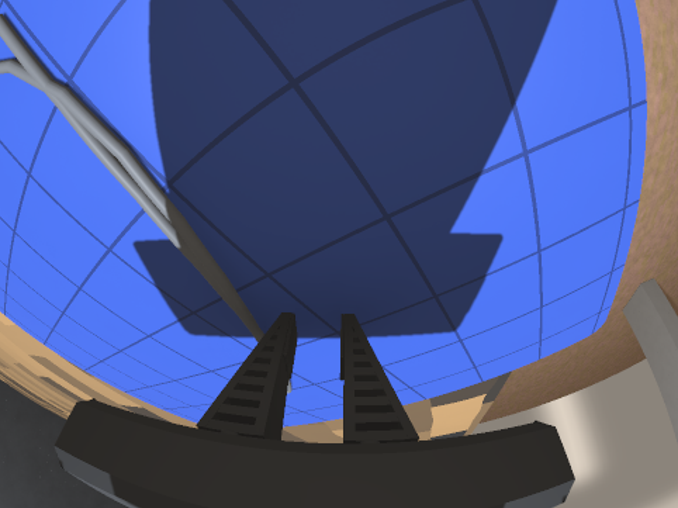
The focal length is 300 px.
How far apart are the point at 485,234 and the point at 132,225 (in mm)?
123

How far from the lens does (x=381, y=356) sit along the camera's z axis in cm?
15.5

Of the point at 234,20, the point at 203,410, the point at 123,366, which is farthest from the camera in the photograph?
the point at 203,410

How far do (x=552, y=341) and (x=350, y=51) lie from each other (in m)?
0.204

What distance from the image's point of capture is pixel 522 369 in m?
2.100

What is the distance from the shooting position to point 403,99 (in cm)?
6.5

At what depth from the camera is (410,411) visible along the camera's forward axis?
241 millimetres

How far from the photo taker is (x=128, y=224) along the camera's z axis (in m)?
0.088

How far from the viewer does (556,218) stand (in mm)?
90

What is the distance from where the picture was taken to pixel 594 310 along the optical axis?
0.139 meters

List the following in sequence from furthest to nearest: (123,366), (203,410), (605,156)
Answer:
(203,410) → (123,366) → (605,156)

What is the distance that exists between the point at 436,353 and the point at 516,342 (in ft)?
0.177

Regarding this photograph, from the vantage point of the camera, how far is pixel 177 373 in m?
0.176

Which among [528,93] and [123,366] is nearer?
[528,93]

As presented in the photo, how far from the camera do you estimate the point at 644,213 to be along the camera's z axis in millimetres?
949

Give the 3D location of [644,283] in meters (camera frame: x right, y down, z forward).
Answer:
(2.190, 0.195, 1.348)

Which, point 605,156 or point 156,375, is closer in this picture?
point 605,156

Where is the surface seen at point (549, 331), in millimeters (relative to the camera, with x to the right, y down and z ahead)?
(130, 47, 151)

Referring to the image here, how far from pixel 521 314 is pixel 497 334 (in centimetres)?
1.9

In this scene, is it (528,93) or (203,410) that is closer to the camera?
(528,93)

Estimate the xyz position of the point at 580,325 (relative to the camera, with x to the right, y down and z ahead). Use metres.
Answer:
(0.161, 0.047, 0.151)

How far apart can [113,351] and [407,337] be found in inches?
7.53

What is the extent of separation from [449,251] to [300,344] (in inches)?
3.32
